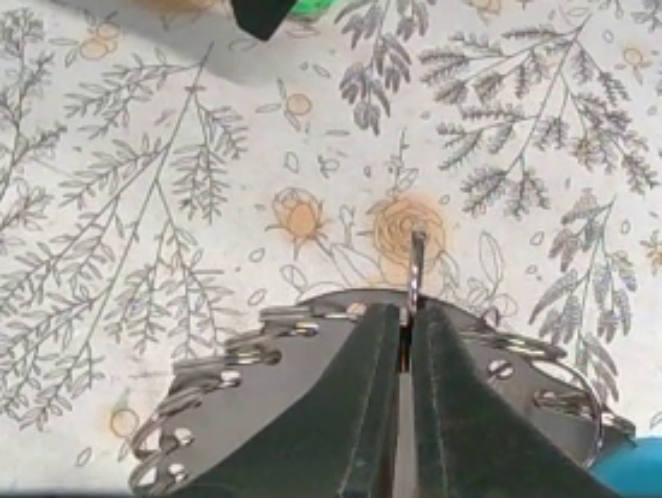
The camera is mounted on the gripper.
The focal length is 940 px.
The camera is separated from point [523, 313] by thirty-two centimetres.
The depth of point [22, 200] is thirty-one centimetres.
Of point [278, 205] and point [87, 460], the camera is farther from point [278, 205].
A string stretched from point [80, 294] to point [87, 460] would measure five centimetres.
In the comparison between point [513, 42] and point [80, 294], the closer to the camera is point [80, 294].
Point [176, 261] appears at a camera distance of thirty-one centimetres.
